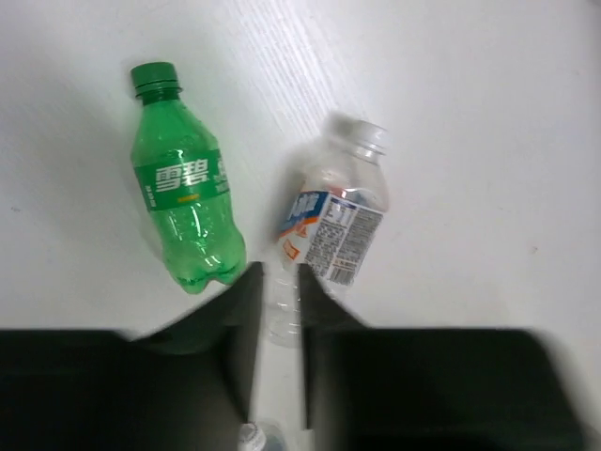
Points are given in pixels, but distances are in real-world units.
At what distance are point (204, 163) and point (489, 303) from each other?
1.280 feet

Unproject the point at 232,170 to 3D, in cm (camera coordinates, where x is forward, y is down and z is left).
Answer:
(30.5, -4.8, 5.0)

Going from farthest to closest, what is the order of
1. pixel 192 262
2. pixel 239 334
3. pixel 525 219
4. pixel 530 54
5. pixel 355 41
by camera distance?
1. pixel 525 219
2. pixel 530 54
3. pixel 355 41
4. pixel 192 262
5. pixel 239 334

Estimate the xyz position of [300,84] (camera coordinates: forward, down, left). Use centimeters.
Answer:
(29.2, -11.5, -0.6)

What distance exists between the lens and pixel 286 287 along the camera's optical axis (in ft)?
1.193

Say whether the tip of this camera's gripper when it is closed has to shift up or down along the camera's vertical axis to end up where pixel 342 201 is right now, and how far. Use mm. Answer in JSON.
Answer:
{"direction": "up", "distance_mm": 37}

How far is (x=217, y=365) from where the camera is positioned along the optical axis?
6.5cm

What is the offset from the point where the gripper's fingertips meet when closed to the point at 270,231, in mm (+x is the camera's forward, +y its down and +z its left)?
(187, -14, 15)

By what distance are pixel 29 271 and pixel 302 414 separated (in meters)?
0.328

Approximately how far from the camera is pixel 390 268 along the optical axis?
1.276 feet

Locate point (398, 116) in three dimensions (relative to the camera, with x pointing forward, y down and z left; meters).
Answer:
(0.324, -0.100, -0.093)

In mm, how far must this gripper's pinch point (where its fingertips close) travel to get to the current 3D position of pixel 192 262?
134

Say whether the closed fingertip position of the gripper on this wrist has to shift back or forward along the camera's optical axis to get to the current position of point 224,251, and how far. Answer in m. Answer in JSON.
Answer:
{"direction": "forward", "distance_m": 0.124}

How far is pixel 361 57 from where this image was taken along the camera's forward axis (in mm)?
296

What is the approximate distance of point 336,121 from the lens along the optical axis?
31.1cm

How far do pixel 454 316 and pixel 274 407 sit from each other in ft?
0.789

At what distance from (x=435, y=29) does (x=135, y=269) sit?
12.72 inches

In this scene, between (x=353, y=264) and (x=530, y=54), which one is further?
(x=530, y=54)

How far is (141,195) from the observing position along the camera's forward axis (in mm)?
294

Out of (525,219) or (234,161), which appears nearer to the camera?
(234,161)

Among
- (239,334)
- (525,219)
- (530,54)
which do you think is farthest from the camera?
(525,219)

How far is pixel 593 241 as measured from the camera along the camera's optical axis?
0.459 m

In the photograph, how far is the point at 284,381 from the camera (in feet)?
1.357

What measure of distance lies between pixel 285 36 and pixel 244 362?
0.254 m

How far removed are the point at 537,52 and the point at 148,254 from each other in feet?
1.292

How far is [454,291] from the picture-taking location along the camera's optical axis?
42.8cm

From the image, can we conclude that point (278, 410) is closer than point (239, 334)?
No
